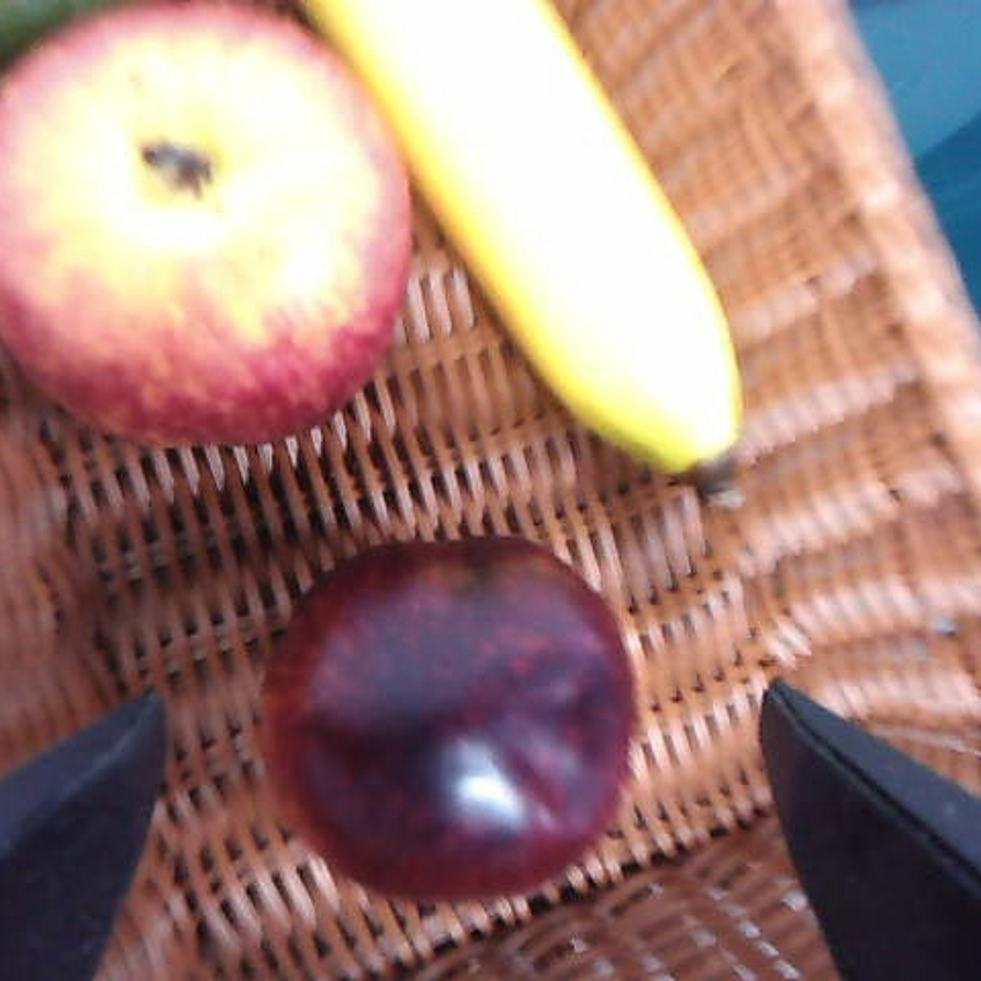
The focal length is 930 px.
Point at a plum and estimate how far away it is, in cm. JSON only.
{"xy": [452, 716], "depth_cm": 13.1}
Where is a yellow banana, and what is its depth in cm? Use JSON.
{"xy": [534, 227], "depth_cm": 16.9}
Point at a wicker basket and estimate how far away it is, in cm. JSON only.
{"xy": [945, 511], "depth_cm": 16.2}
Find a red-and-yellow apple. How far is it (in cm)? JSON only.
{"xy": [189, 215], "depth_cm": 13.1}
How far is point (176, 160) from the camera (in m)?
0.131
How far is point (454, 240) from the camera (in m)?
0.182
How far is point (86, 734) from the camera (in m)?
0.109
